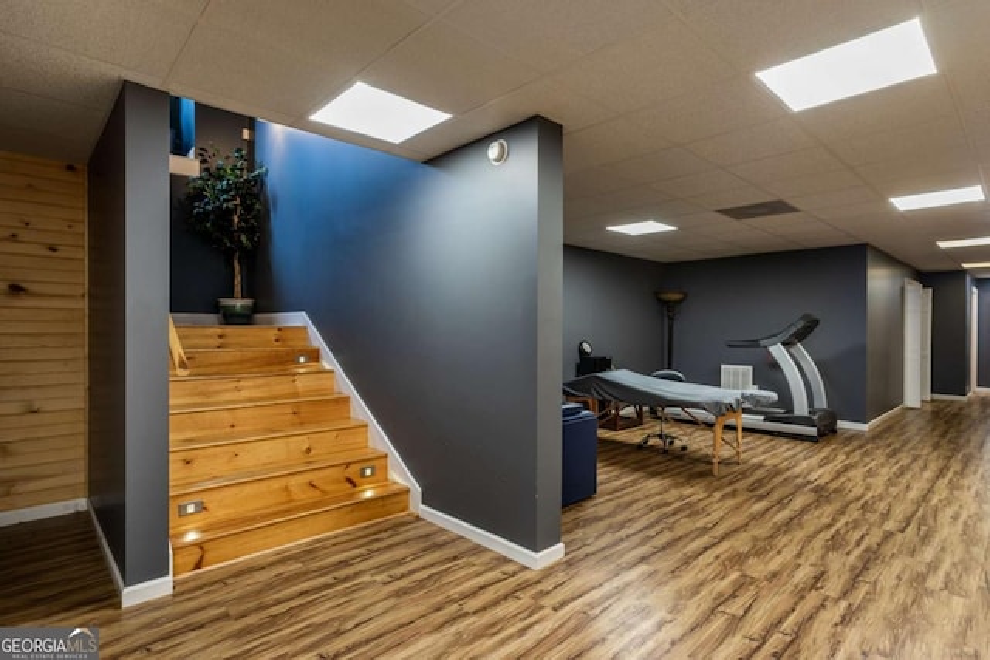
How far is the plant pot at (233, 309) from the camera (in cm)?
534.4
